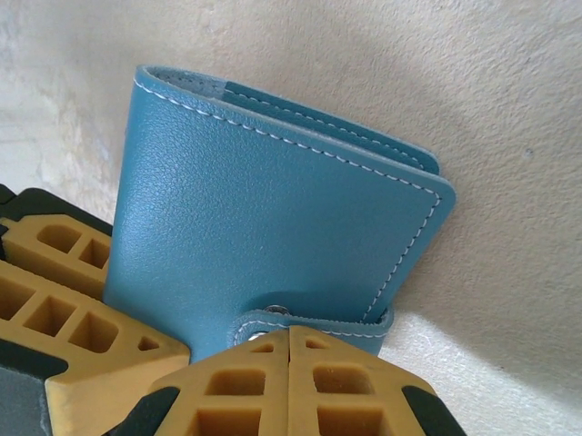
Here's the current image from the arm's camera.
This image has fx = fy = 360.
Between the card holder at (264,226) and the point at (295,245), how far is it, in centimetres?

Around 0.9 centimetres.

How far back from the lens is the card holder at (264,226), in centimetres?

Somewhere near 8.2 centimetres.

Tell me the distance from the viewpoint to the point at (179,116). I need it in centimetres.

Estimated at 7.2 centimetres.

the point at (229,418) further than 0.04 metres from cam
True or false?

True.

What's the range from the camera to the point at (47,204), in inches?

That's 4.6 inches.

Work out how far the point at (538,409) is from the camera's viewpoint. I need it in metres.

I'd say 0.086 metres.

